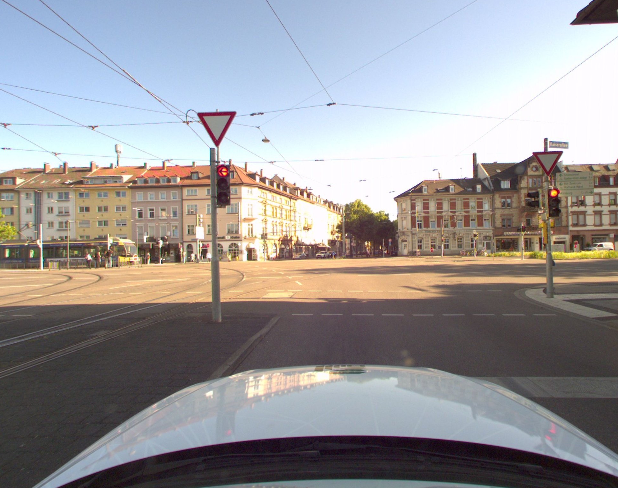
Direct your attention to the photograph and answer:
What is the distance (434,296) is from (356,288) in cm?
301

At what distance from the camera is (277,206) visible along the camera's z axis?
68.3 meters

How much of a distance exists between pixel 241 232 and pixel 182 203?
40.9 feet

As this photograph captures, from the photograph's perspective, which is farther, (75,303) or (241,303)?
(75,303)

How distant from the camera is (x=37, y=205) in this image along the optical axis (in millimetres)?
63329

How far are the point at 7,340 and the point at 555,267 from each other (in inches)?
956

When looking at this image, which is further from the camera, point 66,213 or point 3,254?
point 66,213

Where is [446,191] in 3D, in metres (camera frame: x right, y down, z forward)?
(26.00, -9.79, 56.02)

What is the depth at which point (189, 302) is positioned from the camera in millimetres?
8910

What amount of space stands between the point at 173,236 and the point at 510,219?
6337 centimetres

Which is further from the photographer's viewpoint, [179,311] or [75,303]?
[75,303]

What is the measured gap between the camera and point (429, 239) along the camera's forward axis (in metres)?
55.6

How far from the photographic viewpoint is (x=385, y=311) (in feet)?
23.6

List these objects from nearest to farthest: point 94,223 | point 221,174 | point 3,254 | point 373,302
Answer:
point 221,174 < point 373,302 < point 3,254 < point 94,223

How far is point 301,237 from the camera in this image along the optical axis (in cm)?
7934

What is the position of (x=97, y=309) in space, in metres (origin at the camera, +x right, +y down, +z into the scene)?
(-5.26, 1.63, 8.28)

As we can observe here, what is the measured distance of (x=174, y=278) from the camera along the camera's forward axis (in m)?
17.5

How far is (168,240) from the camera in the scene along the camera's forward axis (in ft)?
200

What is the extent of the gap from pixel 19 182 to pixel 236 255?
4417 cm

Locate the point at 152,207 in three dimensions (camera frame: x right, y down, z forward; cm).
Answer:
(-2905, -673, 6123)

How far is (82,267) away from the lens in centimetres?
3087

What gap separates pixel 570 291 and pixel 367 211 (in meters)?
60.8

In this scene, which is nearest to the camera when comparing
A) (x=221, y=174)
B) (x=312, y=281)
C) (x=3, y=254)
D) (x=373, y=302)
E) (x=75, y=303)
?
(x=221, y=174)
